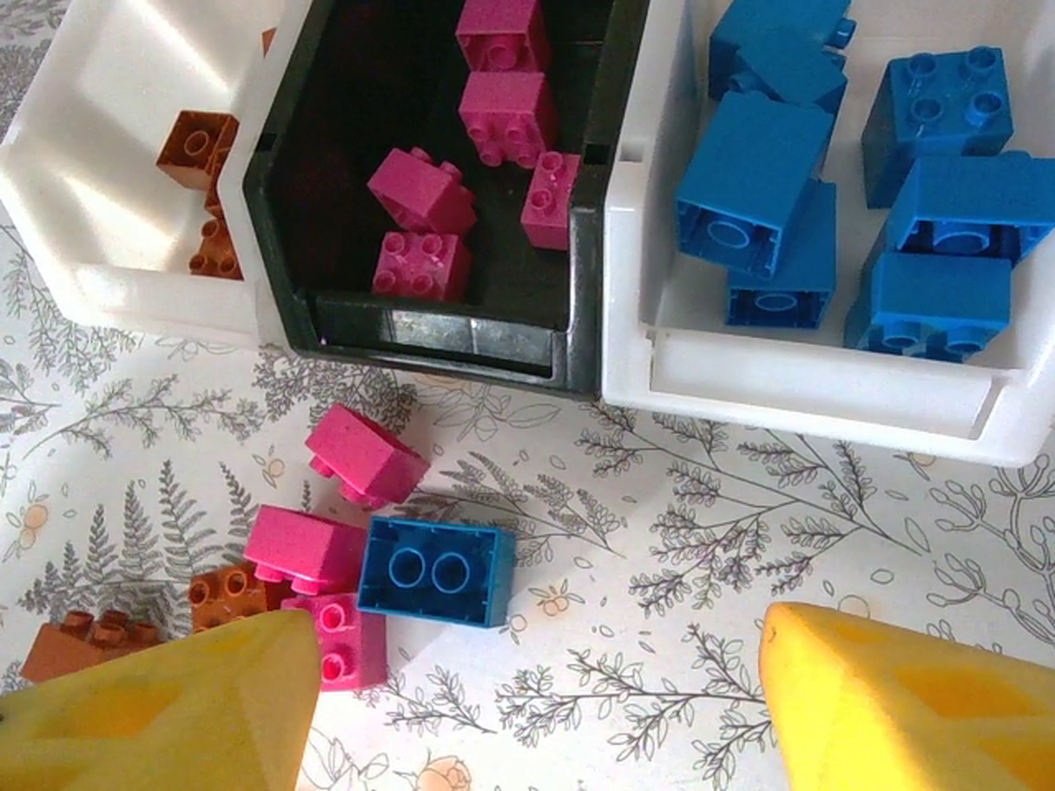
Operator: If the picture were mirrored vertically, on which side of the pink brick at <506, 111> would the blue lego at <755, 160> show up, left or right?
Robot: right
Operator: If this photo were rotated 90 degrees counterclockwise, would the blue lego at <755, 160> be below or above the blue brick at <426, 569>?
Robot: above
